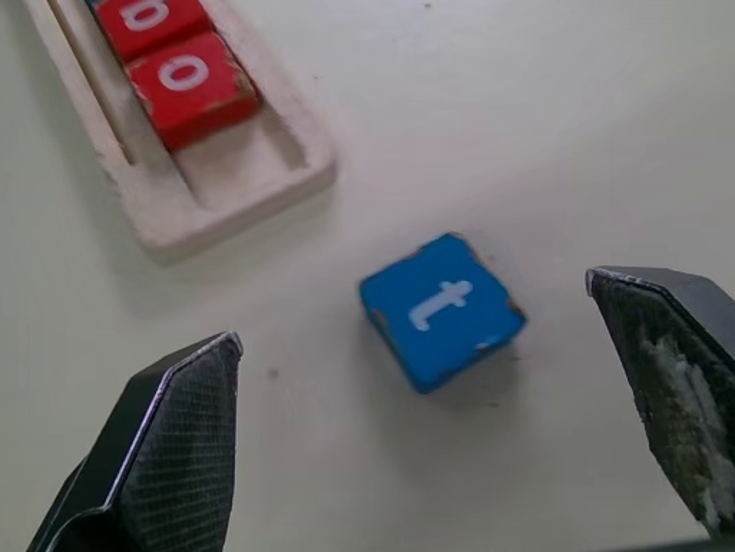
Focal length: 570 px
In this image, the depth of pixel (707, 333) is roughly 6.9 centimetres.
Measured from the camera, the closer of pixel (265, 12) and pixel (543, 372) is pixel (543, 372).
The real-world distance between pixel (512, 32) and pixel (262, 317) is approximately 12.9 centimetres.
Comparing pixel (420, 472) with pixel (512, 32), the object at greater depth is pixel (512, 32).
